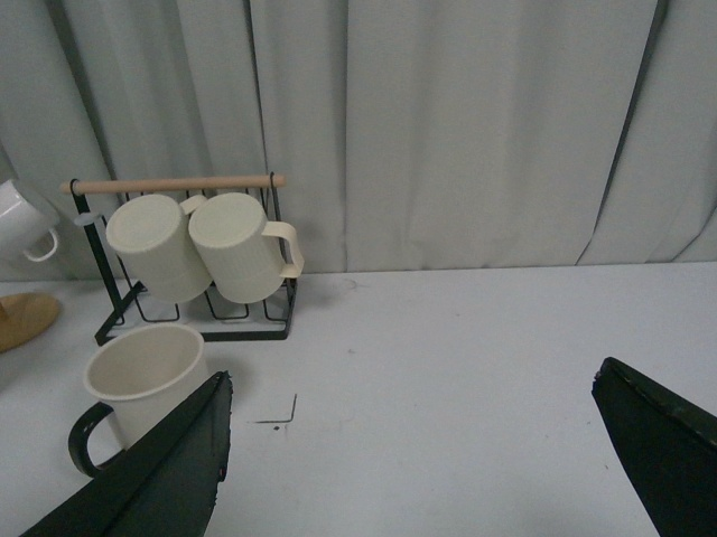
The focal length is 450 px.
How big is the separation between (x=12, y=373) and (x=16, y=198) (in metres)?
0.19

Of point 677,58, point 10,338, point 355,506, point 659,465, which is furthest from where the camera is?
point 10,338

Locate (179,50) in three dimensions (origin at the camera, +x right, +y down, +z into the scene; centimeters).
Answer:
(-19.0, -23.7, 47.0)

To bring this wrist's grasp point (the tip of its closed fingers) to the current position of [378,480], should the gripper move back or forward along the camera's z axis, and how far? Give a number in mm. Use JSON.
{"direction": "forward", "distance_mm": 263}

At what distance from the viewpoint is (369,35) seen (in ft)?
1.49

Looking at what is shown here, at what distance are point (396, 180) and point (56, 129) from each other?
15.58 inches

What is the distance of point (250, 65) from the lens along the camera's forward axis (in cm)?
46.4

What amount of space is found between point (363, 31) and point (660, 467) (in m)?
0.47

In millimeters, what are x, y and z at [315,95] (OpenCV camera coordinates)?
(-48, -197, 490)

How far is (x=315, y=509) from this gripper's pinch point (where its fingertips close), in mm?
295

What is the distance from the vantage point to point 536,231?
0.60 m

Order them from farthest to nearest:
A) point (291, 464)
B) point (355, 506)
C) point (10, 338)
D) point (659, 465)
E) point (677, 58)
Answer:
point (10, 338)
point (677, 58)
point (291, 464)
point (355, 506)
point (659, 465)

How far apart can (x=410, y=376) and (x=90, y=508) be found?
419 mm

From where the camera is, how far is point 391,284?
2.040 ft

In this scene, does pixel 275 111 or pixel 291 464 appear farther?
pixel 275 111

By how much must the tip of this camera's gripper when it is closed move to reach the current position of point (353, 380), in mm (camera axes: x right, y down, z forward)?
(-14, 89, 362)

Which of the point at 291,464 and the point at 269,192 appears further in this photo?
the point at 269,192

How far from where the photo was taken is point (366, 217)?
587 mm

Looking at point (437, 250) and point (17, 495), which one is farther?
point (437, 250)

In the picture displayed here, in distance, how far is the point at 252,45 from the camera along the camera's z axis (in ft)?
1.50

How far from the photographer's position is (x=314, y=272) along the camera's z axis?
64.7cm

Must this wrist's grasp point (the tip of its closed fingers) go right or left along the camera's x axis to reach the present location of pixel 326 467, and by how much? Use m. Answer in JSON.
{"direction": "left", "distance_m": 0.035}

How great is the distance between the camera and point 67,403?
0.45m

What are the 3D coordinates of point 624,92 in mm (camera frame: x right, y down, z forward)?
(293, -201, 488)

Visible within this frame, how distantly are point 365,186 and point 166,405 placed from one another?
1.114 ft

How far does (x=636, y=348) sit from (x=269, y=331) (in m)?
0.42

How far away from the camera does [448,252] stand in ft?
2.06
